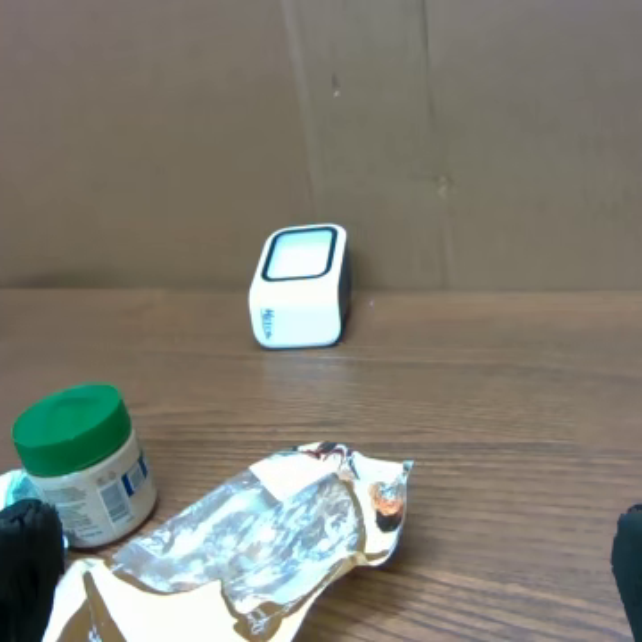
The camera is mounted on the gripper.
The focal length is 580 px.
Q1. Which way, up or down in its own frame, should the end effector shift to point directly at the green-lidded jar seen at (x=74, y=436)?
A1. down

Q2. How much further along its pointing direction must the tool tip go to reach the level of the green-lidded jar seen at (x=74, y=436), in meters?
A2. 0.198

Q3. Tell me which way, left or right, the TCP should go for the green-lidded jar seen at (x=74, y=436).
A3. left

